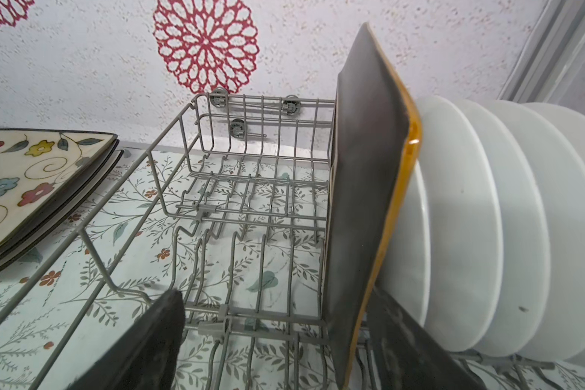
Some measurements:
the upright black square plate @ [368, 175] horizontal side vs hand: Right
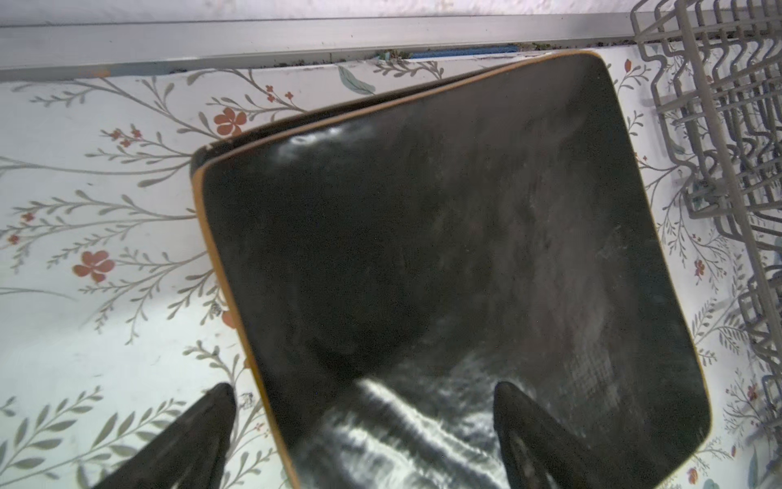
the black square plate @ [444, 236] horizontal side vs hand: Right
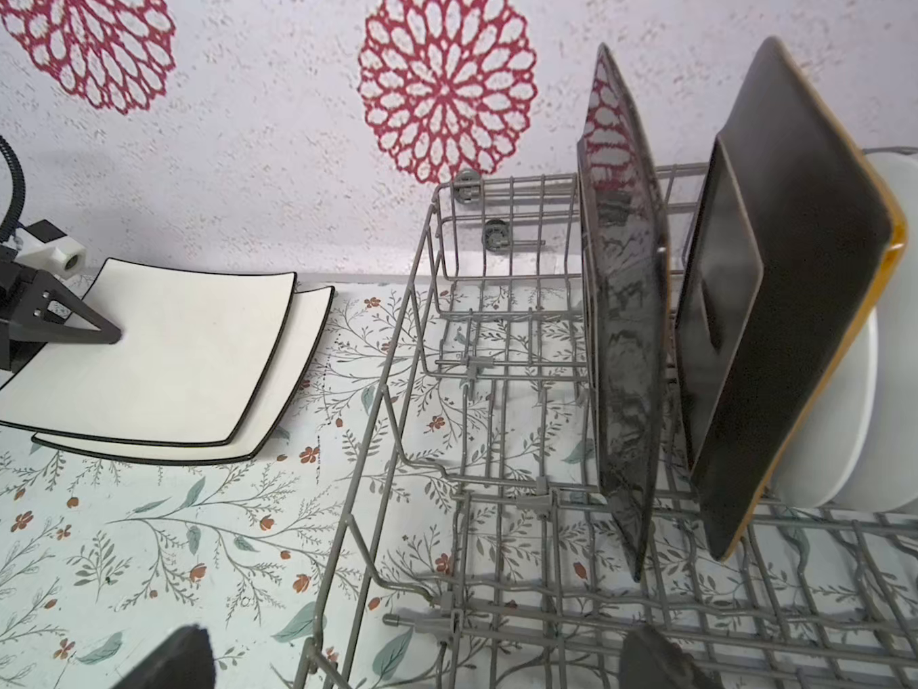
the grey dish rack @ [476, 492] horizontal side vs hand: Right
